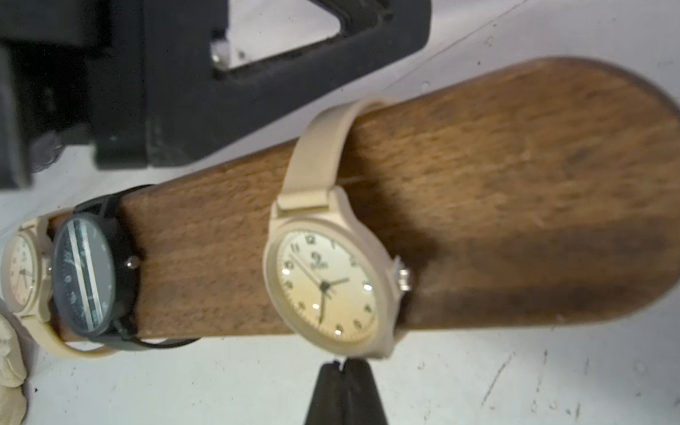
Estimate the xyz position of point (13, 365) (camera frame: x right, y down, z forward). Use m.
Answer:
(-0.261, 0.112, 0.326)

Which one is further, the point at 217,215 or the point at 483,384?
the point at 483,384

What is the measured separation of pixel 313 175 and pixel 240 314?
5.0 centimetres

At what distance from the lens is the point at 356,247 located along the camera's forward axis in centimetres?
7.9

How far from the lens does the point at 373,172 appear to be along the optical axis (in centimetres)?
8.6

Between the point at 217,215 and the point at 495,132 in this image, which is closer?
the point at 495,132

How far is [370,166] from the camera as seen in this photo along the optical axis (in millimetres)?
87

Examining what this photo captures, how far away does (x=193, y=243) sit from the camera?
0.12 metres

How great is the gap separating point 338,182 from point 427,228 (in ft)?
0.07

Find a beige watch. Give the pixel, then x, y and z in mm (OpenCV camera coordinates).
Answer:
(326, 292), at (-3, 16, 86)

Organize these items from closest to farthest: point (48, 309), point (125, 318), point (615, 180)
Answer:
point (615, 180)
point (125, 318)
point (48, 309)

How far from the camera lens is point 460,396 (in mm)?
156

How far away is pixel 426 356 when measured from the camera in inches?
6.47

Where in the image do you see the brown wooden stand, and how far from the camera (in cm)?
(542, 196), 7.1 cm

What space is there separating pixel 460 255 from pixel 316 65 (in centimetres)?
5.2

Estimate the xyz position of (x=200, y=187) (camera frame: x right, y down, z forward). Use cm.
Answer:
(-4.2, -0.8, 11.6)

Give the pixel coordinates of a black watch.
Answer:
(83, 280)

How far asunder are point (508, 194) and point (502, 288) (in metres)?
0.02

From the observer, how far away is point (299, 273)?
0.290ft

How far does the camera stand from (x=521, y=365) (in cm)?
14.6
